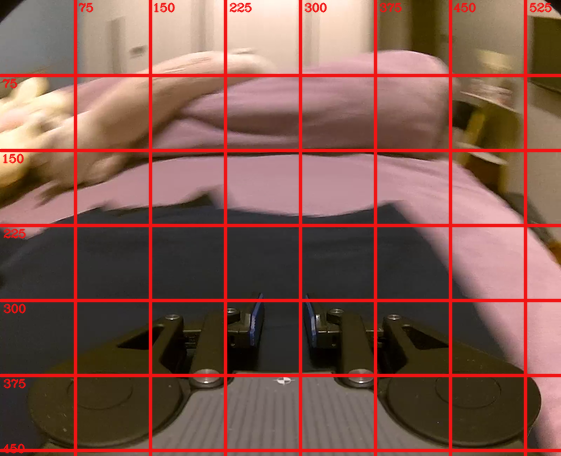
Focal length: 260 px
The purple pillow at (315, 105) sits 442 mm from the camera.
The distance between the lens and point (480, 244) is 255 mm.
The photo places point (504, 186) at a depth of 1411 mm.
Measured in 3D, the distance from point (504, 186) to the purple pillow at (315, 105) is 1871 mm.
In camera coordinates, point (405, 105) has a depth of 421 mm.
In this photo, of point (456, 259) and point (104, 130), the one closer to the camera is point (456, 259).
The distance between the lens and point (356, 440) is 37 mm.
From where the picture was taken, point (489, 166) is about 1449 mm away.
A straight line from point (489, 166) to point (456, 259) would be 1888 mm long.
